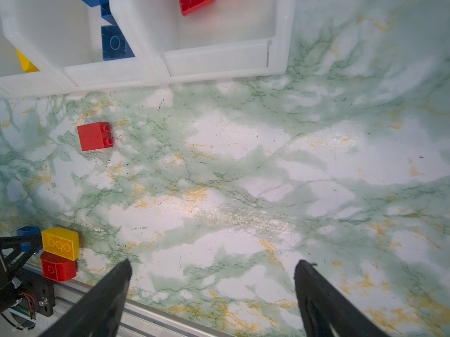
Increasing the gripper's distance from the red lego brick at (95, 136) requires a lateral move to the right.
Direction to move the gripper sideways, away from the yellow lego at (60, 239): right.
In image terms, the vertical direction the yellow lego at (60, 239) must move to reach the red lego brick at (95, 136) is up.
